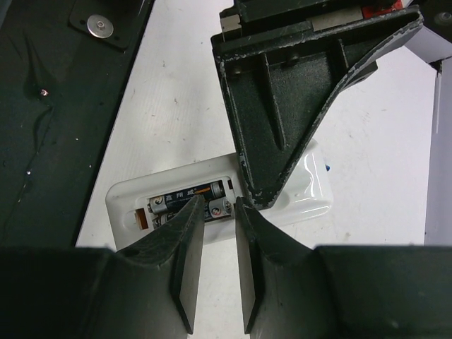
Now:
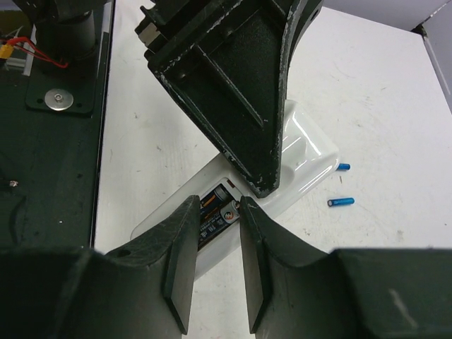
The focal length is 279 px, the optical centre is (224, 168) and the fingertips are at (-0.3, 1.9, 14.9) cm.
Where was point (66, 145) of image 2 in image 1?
[96, 72]
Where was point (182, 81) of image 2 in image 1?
[234, 76]
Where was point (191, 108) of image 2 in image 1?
[231, 102]
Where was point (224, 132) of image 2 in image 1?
[248, 138]
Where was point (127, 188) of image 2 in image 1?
[139, 127]
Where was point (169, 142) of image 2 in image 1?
[186, 98]
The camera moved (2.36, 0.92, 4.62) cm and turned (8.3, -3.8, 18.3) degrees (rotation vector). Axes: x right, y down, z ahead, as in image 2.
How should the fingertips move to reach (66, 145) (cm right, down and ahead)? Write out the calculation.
Same point in image 1: (96, 72)
Lens distortion: small
Corrected for the turn = (96, 72) rotated by (-8.3, 3.8, -18.3) degrees = (105, 156)
Disparity in x = 105 - 66 = 39 px
Pixels from centre = 105 - 224 = -119 px
Depth = (focal length × move right - pixels from centre × move ahead) / disparity = (279 × 2.36 - (-119) × 4.62) / 39 = (658.44 - (-549.78)) / 39 = 1208.22 / 39 = 31.0 cm
Right of the camera ≈ -17.8 cm
Down from the camera ≈ -2.6 cm
Offset = (right, down, depth) - fingertips = (-17.8, -2.6, 31.0) - (-0.3, 1.9, 14.9) = (-17.5, -4.5, 16.1) cm
Between the fingers? no
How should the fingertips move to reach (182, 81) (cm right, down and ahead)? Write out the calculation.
Same point in image 1: (234, 76)
Lens distortion: small
Corrected for the turn = (234, 76) rotated by (-8.3, 3.8, -18.3) degrees = (229, 117)
Disparity in x = 229 - 182 = 47 px
Pixels from centre = 229 - 224 = 5 px
Depth = (focal length × move right - pixels from centre × move ahead) / disparity = (279 × 2.36 - 5 × 4.62) / 47 = (658.44 - 23.1) / 47 = 635.34 / 47 = 13.5 cm
Right of the camera = (x - centre x) × depth / focal length = (182 - 224) × 13.5 / 279 = -2.0 cm
Down from the camera = (y - centre y) × depth / focal length = (81 - 168) × 13.5 / 279 = -4.2 cm
Offset = (right, down, depth) - fingertips = (-2.0, -4.2, 13.5) - (-0.3, 1.9, 14.9) = (-1.7, -6.1, -1.4) cm
Between the fingers? no
